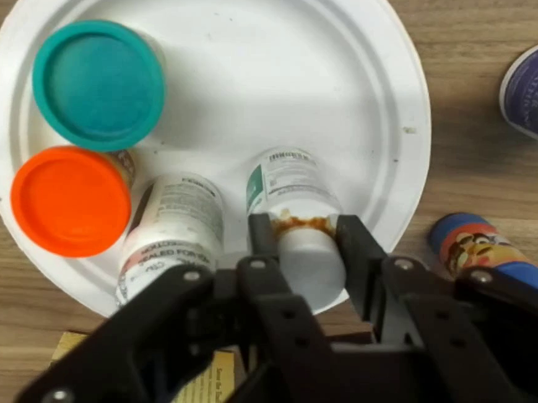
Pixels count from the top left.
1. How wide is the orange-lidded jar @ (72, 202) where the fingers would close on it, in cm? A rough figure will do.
Around 5 centimeters.
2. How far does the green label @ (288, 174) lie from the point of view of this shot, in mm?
Around 204 millimeters.
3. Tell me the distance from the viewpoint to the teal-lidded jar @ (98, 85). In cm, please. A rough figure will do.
Around 18 centimeters.
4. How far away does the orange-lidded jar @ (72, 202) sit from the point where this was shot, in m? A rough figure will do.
Around 0.20 meters.
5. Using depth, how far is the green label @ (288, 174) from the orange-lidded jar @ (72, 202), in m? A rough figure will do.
Around 0.10 meters.
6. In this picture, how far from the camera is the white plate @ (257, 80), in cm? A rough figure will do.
Around 22 centimeters.
